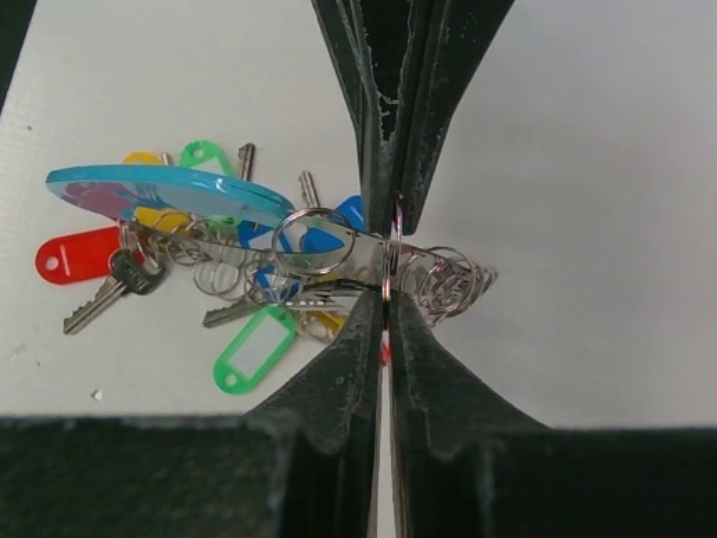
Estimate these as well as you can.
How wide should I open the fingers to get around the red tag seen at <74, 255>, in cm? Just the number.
2.3
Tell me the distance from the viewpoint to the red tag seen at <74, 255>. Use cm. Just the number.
27.6
